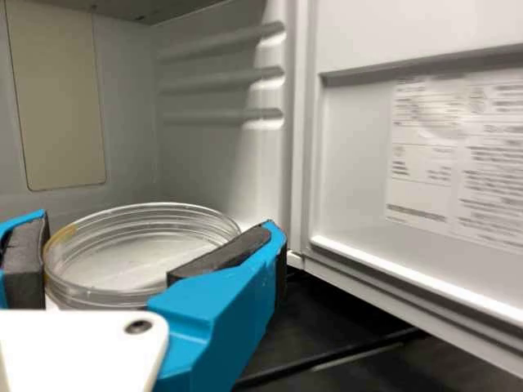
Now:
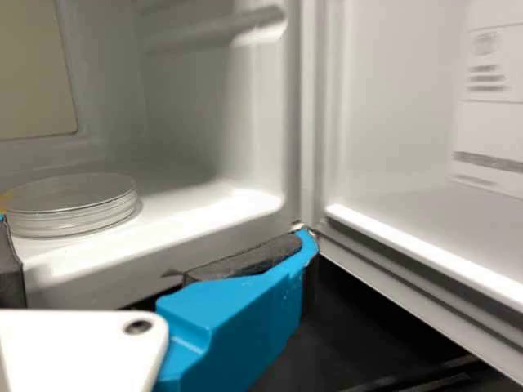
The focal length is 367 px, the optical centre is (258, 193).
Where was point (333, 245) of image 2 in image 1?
[316, 264]
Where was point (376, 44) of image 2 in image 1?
[342, 141]
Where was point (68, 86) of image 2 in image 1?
[103, 147]
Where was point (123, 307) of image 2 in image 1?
hidden
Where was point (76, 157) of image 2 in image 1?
[104, 202]
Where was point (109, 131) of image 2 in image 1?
[131, 181]
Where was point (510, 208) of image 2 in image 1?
[415, 234]
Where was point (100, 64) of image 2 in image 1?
[129, 130]
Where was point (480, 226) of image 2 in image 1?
[401, 245]
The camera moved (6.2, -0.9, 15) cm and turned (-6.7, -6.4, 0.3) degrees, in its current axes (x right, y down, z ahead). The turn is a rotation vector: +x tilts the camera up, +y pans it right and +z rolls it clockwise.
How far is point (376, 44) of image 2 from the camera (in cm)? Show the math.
Same point in image 1: (342, 141)
Lens distortion: small
With the camera's turn undone = (342, 141) rotated by (6.7, 6.4, -0.3) degrees = (389, 93)
Parallax in y = 93 - 44 = 49 px
Pixels from centre = 93 - 193 = -100 px
Depth = (focal length * move down - pixels from centre * move ahead) / parallax = (367 * (-0.9) - (-100) * 15) / 49 = (-330.3 - (-1500)) / 49 = 1169.7 / 49 = 23.9 cm
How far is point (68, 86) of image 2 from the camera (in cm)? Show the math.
Same point in image 1: (103, 147)
Lens distortion: small
With the camera's turn undone = (103, 147) rotated by (6.7, 6.4, -0.3) degrees = (146, 106)
Parallax in x = 146 - 68 = 78 px
Pixels from centre = 146 - 258 = -112 px
Depth = (focal length * move right - pixels from centre * move ahead) / parallax = (367 * 6.2 - (-112) * 15) / 78 = (2275.4 - (-1680)) / 78 = 3955.4 / 78 = 50.7 cm
